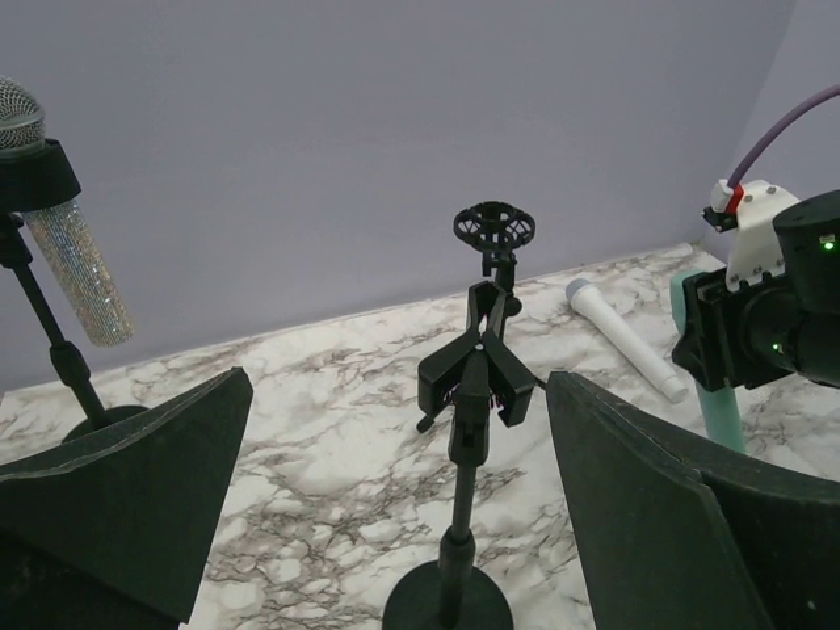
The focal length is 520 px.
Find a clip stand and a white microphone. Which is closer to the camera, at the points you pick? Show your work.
Clip stand: at (474, 373), depth ≈ 22.7 cm
White microphone: at (584, 295), depth ≈ 74.8 cm
Compare the depths: 22.7 < 74.8
Answer: clip stand
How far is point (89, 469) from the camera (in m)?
0.079
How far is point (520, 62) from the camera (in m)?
0.643
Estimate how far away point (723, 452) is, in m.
0.088
